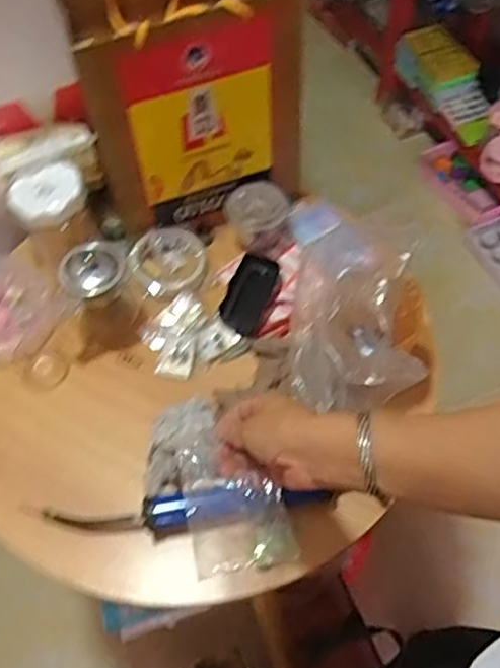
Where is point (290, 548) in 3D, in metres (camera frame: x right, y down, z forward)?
(0.039, 0.210, 0.632)

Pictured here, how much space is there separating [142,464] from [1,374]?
0.212 m

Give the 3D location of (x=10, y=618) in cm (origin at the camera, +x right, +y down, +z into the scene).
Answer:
(-44.1, 52.4, 117.1)

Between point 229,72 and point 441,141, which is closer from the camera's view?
point 229,72

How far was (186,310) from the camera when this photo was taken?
2.576ft

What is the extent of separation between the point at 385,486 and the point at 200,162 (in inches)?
18.98

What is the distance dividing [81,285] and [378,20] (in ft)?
5.216

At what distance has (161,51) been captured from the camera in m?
0.644

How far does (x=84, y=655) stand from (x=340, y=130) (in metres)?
1.731

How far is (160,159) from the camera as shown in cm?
75.6

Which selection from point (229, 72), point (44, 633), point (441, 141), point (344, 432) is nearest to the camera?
point (344, 432)

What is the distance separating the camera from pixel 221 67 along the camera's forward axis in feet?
2.260

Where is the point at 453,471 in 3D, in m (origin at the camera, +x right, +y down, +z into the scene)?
(0.129, 0.087, 0.413)

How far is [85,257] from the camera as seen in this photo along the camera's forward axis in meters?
0.704

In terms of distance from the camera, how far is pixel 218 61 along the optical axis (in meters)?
0.680

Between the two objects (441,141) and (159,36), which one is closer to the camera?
(159,36)

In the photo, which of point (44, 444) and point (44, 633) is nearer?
point (44, 444)

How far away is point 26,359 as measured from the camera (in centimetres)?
75.8

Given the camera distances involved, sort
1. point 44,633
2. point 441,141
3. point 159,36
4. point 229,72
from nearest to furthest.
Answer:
point 159,36
point 229,72
point 44,633
point 441,141

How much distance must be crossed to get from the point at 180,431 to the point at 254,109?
379mm

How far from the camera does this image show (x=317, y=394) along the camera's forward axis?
0.619m

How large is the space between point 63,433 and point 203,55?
43.3 centimetres

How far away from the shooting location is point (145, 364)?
2.506 feet
